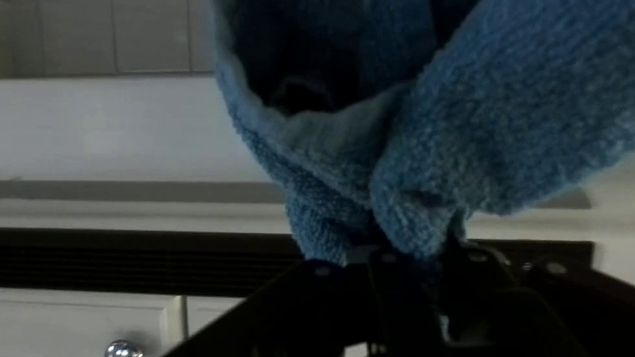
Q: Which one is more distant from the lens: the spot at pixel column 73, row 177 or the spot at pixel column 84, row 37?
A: spot at pixel column 84, row 37
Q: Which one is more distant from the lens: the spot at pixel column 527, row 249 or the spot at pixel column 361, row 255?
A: spot at pixel column 527, row 249
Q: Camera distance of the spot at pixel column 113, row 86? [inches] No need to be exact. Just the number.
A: 7
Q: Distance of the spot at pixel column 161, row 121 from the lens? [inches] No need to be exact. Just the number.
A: 7
